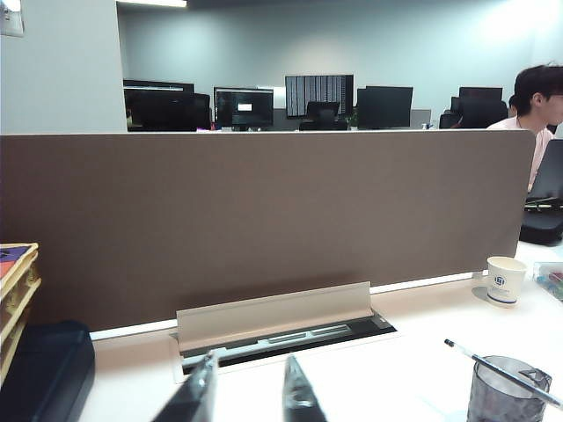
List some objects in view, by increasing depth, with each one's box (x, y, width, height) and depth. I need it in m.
pen: [444, 339, 119, 72], 0.418 m
gray transparent mug: [467, 356, 85, 66], 0.431 m
black case: [0, 321, 95, 101], 0.448 m
brown desk divider: [0, 130, 534, 201], 0.633 m
white paper cup: [487, 257, 40, 51], 0.785 m
black case: [519, 211, 44, 33], 1.173 m
black computer monitor: [126, 90, 84, 41], 2.034 m
black office chair: [299, 101, 48, 30], 3.574 m
black computer monitor: [214, 87, 60, 43], 4.085 m
black computer monitor: [285, 75, 69, 44], 4.233 m
black computer monitor: [357, 86, 56, 43], 4.655 m
black computer monitor: [458, 87, 44, 13], 5.136 m

